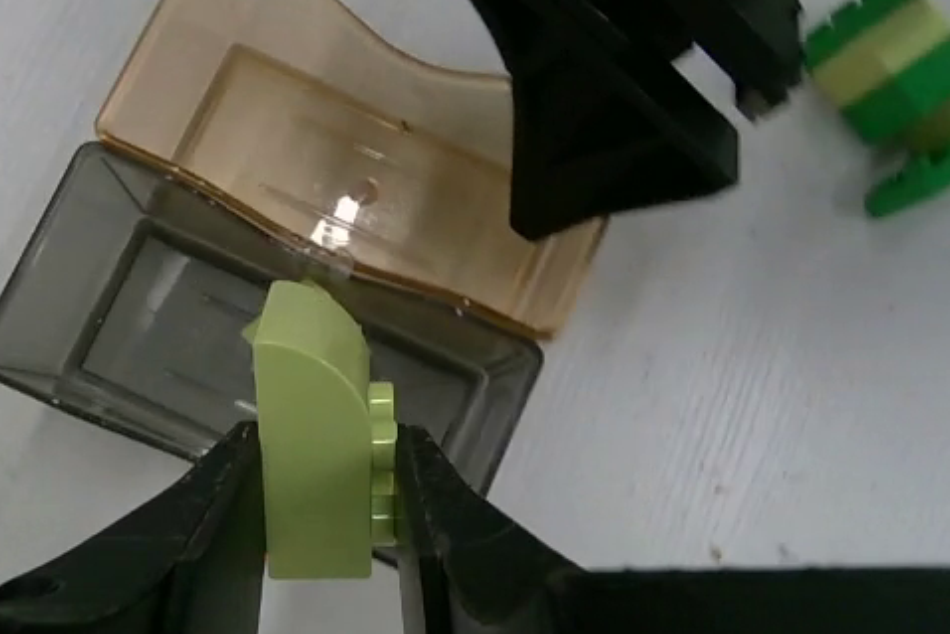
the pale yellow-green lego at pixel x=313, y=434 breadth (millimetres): 24
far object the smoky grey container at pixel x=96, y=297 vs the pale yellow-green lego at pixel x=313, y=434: smoky grey container
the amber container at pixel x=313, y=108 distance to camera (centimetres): 31.1
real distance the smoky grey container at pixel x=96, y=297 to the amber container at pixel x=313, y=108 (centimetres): 11.3
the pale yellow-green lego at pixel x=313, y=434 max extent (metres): 0.055
